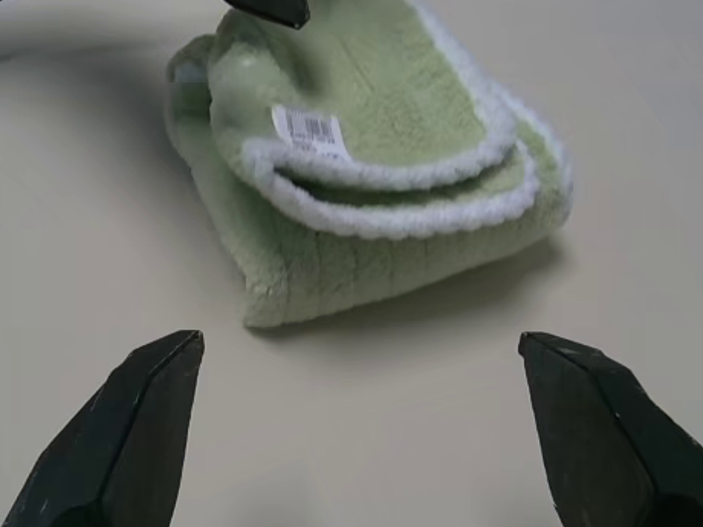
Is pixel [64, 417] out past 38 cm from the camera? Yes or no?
No.

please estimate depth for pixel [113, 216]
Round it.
Pixel [113, 216] has a depth from the camera of 24 cm.

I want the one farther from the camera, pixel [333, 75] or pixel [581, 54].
In terms of distance to the camera, between pixel [333, 75] and pixel [581, 54] the larger belongs to pixel [581, 54].

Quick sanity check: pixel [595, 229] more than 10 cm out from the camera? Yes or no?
Yes.

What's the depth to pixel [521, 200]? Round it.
The z-distance from the camera to pixel [521, 200] is 22 cm.

